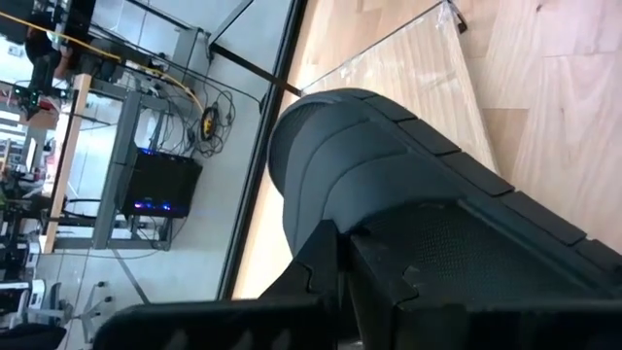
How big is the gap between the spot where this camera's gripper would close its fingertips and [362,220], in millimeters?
18

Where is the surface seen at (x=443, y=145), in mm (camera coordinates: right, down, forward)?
(52, -13, 124)

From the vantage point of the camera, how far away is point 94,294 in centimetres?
357.8

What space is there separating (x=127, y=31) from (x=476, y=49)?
10.729ft

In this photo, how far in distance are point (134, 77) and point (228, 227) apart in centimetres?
154.6

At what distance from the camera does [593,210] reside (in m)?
0.231

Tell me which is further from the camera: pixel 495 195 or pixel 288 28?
pixel 288 28

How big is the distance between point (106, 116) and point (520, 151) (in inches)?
111.08

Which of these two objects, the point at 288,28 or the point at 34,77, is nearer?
the point at 288,28

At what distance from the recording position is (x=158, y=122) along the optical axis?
8.740 feet

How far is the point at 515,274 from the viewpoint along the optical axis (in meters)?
0.095

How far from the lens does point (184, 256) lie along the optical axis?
2482 mm

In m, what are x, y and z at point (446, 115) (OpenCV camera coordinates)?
(0.118, -0.056, 0.278)

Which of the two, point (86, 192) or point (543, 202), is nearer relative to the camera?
point (543, 202)

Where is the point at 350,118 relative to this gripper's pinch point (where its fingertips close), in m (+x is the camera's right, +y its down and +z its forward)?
(0.005, -0.044, 0.022)

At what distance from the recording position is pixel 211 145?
2471mm

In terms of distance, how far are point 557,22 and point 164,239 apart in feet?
9.570

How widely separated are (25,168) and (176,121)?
1.115 metres

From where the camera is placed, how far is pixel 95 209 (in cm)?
266.5

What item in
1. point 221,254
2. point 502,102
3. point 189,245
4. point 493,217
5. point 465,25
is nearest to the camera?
point 493,217

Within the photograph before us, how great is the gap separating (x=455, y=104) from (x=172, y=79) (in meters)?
2.875

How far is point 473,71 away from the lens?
30.9 cm

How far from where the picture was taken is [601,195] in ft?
0.753

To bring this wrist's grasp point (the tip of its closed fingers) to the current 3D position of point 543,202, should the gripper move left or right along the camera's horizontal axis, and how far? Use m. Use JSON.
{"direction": "right", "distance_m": 0.176}

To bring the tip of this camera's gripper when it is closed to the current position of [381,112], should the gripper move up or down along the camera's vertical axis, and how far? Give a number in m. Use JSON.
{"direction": "up", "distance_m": 0.047}

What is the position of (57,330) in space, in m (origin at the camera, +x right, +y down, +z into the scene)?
(-2.520, 1.499, 3.067)

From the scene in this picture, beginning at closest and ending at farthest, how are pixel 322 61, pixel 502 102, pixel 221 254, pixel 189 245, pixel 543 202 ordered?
pixel 543 202, pixel 502 102, pixel 322 61, pixel 221 254, pixel 189 245
